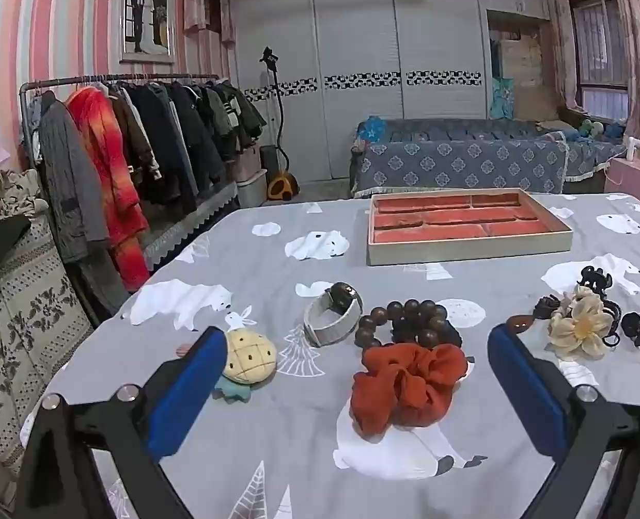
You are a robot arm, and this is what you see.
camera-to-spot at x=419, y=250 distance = 1.4 ft
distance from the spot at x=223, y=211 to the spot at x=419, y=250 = 7.7 ft
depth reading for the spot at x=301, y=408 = 0.8 ft
